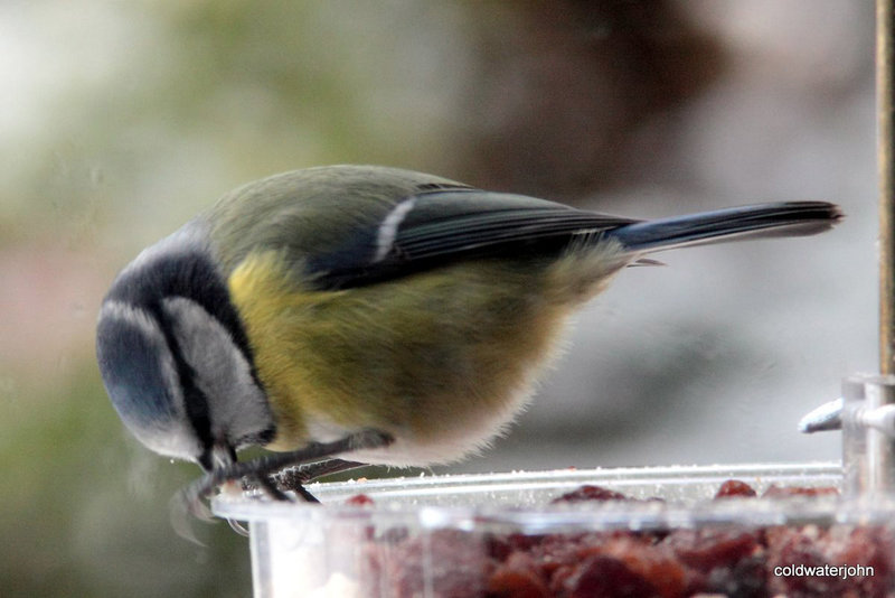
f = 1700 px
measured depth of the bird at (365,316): 235mm.
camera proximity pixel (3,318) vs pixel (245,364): Pixel (245,364).
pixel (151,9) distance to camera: 307mm.
